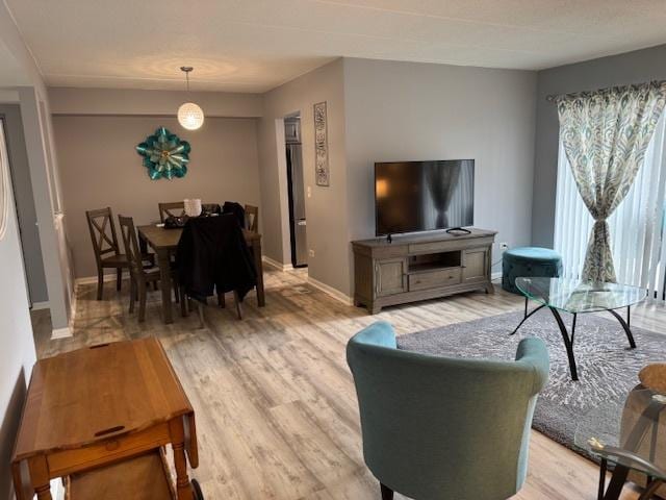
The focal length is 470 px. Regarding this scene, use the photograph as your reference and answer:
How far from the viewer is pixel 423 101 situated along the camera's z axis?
486 cm

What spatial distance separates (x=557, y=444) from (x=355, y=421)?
3.50 ft

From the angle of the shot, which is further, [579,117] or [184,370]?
[579,117]

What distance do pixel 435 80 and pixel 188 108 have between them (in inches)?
101

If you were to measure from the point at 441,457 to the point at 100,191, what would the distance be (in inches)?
231

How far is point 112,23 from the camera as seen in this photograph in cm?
318

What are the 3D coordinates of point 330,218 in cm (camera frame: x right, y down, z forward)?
(-3, -34, 507)

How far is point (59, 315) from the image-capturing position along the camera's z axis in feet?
13.5

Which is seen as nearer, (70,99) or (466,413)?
(466,413)

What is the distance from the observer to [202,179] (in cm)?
667

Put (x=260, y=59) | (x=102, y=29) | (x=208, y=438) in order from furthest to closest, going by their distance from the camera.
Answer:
(x=260, y=59) → (x=102, y=29) → (x=208, y=438)

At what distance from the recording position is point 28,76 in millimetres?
3498

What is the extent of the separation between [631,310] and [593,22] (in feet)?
8.51

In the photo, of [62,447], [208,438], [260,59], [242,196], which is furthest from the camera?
[242,196]

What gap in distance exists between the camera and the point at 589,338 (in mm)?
3674

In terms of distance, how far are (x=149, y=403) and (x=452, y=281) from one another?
3804 mm

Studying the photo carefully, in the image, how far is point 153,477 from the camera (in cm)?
179

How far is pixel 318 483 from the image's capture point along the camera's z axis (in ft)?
7.11

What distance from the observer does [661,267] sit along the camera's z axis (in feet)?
14.5

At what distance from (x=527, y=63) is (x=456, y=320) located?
290 cm

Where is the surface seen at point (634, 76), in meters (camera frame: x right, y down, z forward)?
(2.88, -1.65, 4.46)

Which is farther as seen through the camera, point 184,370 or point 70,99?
point 70,99

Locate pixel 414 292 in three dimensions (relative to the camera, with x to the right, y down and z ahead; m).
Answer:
(0.82, 0.43, 4.71)
